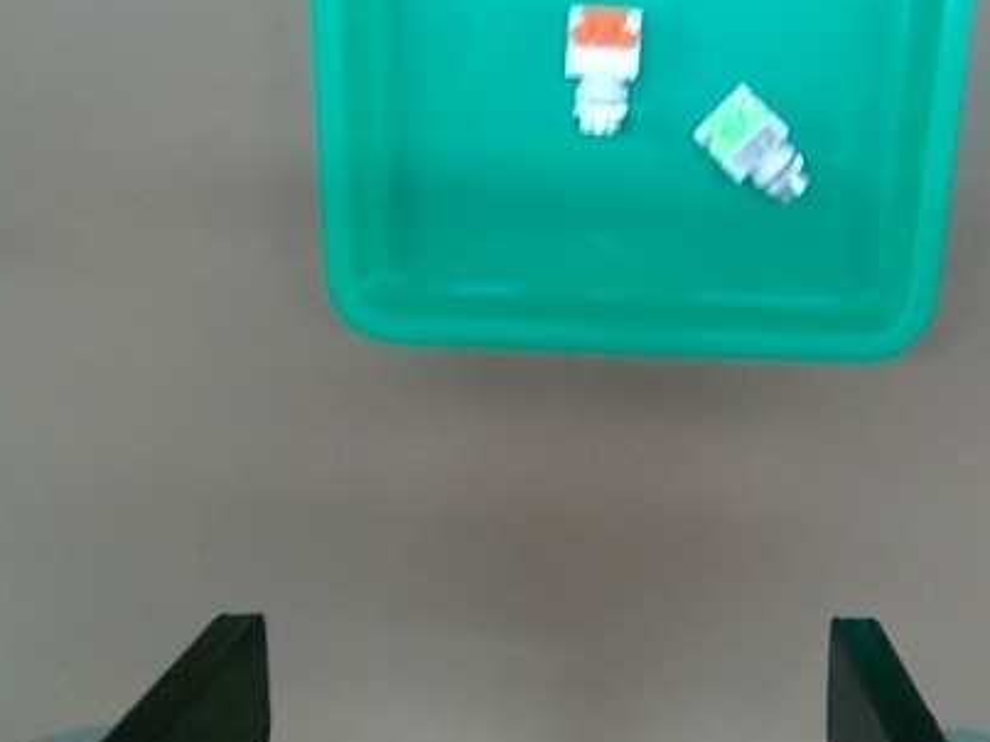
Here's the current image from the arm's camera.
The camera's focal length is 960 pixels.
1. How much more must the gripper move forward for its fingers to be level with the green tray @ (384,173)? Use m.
0.373 metres
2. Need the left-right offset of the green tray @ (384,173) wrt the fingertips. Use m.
Left 0.117 metres
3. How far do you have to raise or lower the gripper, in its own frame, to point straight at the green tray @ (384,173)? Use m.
Up 0.088 metres
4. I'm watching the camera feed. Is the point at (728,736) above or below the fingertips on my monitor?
Below
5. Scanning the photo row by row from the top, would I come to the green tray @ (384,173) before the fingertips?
Yes
